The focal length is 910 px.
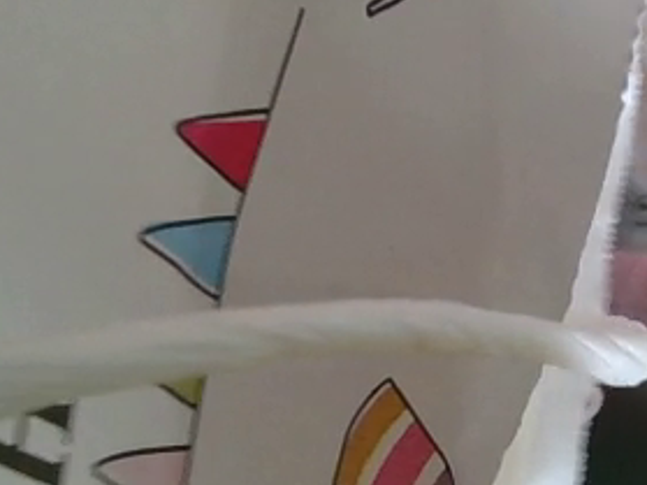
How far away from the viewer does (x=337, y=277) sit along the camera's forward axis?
0.384ft

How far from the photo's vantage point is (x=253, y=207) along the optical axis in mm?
122

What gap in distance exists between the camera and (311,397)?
0.384 feet

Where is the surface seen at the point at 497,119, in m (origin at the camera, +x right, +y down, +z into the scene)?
(0.021, -0.015, 0.109)

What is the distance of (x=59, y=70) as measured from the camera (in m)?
0.130

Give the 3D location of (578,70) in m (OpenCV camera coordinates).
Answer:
(0.030, -0.020, 0.104)

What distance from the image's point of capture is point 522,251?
0.106 metres

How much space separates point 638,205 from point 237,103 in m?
0.952

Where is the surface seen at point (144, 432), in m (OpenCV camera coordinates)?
(-0.023, 0.025, 0.125)

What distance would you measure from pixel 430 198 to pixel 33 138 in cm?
5.6

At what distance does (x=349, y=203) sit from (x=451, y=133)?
0.62 inches

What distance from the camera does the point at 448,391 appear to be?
110 millimetres

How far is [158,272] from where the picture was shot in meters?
0.126

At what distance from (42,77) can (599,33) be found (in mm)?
75

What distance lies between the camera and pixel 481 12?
111 millimetres

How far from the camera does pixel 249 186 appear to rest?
0.401ft
